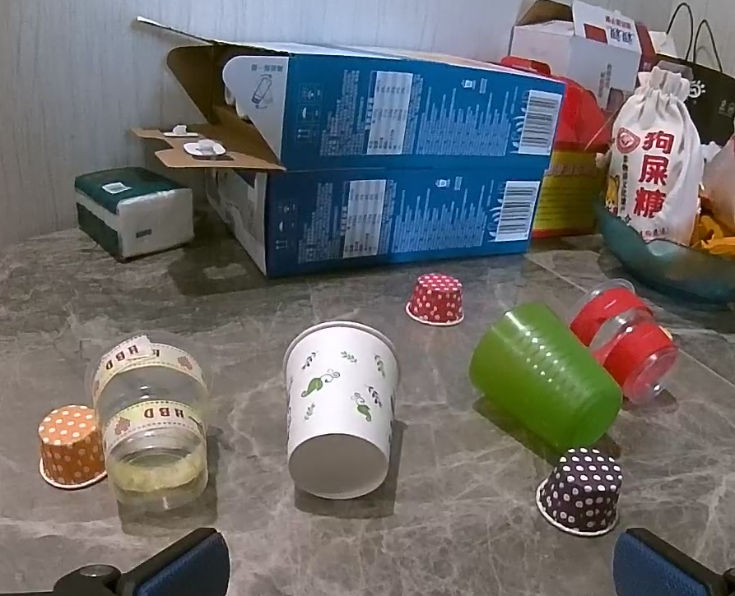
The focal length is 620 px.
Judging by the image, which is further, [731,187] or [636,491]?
[731,187]

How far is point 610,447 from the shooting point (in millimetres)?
367

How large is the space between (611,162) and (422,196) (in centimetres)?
21.4

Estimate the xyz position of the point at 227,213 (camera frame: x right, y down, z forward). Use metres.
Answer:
(-0.145, -0.090, 0.624)

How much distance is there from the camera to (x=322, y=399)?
0.993ft

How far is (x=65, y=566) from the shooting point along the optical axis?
0.250m

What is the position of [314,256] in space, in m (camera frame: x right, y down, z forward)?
(-0.048, -0.038, 0.563)

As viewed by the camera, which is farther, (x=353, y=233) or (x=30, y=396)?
(x=353, y=233)

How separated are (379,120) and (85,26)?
36.3cm

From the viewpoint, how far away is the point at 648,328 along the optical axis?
1.328 feet

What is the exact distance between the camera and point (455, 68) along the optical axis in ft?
1.751

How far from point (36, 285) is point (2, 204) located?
6.91 inches

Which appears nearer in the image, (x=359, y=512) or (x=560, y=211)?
(x=359, y=512)

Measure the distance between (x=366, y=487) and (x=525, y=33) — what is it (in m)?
0.765

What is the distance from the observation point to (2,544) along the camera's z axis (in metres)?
0.254

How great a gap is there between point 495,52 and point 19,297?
71.9cm

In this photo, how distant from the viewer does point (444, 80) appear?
53.3cm

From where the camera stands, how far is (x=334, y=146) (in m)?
0.515

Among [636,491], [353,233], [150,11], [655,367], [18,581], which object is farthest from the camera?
[150,11]

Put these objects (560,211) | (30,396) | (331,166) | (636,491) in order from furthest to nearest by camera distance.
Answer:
1. (560,211)
2. (331,166)
3. (30,396)
4. (636,491)

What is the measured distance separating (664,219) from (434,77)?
26.4 cm

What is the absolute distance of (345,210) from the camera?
0.553 meters

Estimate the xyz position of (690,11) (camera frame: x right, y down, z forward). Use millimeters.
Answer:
(578, -564, 946)
